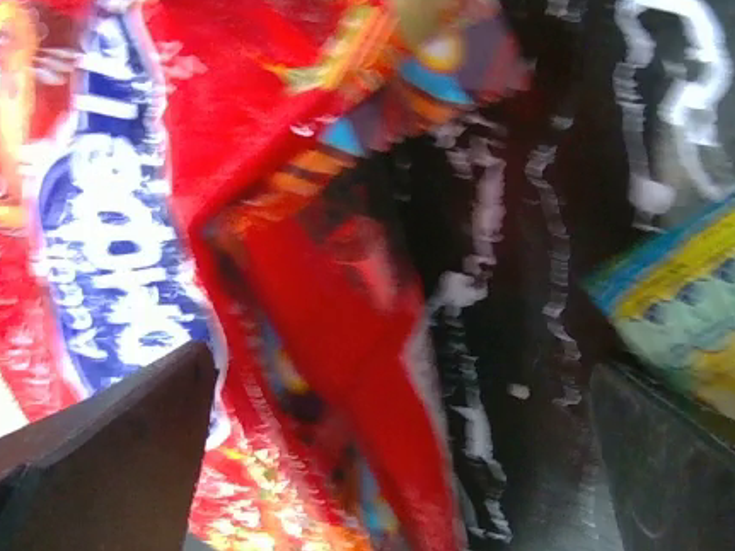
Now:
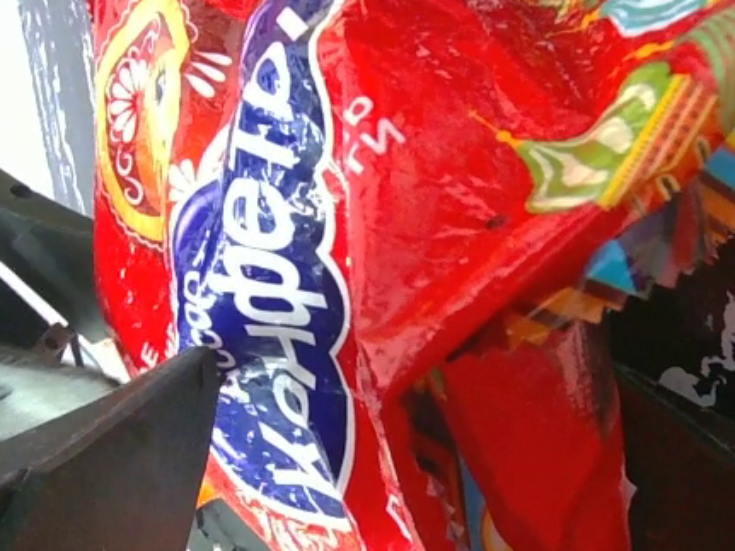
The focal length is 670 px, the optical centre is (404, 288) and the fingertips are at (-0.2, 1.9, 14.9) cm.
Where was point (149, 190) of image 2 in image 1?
[10, 181]
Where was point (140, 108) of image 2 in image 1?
out of view
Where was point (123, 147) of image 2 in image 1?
out of view
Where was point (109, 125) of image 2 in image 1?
out of view
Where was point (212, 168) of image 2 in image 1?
[67, 142]
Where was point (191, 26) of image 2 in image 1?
[40, 26]
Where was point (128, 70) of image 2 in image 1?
out of view
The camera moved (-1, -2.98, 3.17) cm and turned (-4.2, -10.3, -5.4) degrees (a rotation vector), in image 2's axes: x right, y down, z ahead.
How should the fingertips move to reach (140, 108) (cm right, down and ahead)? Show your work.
Match in image 1: out of view, so can't triangulate
Estimated depth ≈ 16.8 cm
Right of the camera = (x - centre x) * depth / focal length = (140 - 404) * 16.8 / 670 = -6.6 cm
Down from the camera = (y - centre y) * depth / focal length = (108 - 288) * 16.8 / 670 = -4.5 cm
Offset = (right, down, depth) - fingertips = (-6.6, -4.5, 16.8) - (-0.2, 1.9, 14.9) = (-6.4, -6.4, 1.9) cm
Between the fingers? no
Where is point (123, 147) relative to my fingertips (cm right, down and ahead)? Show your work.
Match in image 1: out of view, so can't triangulate
Estimated depth ≈ 18.0 cm
Right of the camera = (x - centre x) * depth / focal length = (123 - 404) * 18.0 / 670 = -7.5 cm
Down from the camera = (y - centre y) * depth / focal length = (147 - 288) * 18.0 / 670 = -3.8 cm
Offset = (right, down, depth) - fingertips = (-7.5, -3.8, 18.0) - (-0.2, 1.9, 14.9) = (-7.3, -5.7, 3.1) cm
Between the fingers? no
